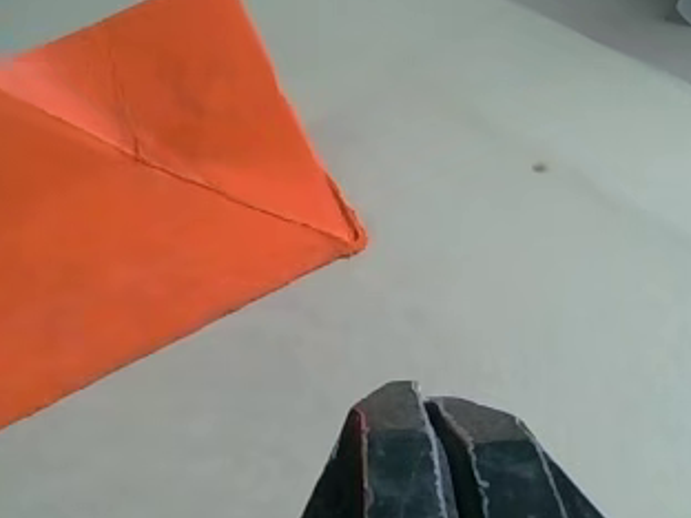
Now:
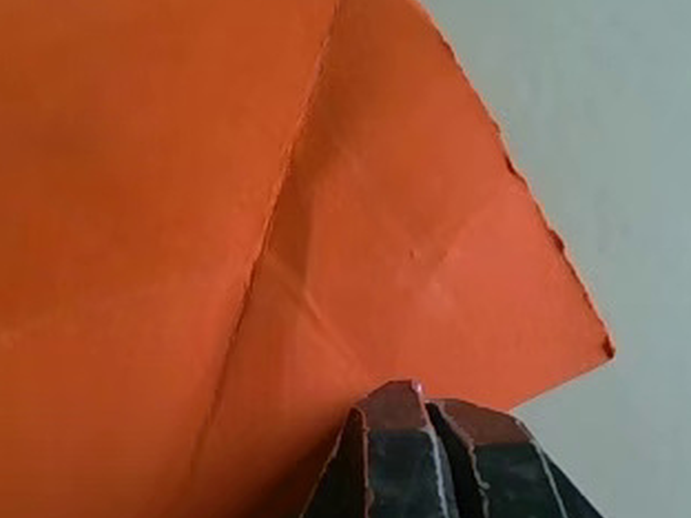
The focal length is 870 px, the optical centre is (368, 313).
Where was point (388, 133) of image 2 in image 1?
hidden
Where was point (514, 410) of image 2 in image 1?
out of view
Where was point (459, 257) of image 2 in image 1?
out of view
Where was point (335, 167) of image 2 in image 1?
out of view
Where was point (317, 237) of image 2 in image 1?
out of view
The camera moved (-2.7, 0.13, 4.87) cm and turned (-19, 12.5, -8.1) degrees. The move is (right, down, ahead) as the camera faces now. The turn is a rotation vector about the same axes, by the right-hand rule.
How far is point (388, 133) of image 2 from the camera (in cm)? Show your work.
Match in image 1: hidden, so can't triangulate
Estimated depth ≈ 11.8 cm
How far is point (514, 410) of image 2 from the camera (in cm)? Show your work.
Match in image 1: out of view, so can't triangulate
Estimated depth ≈ 11.2 cm
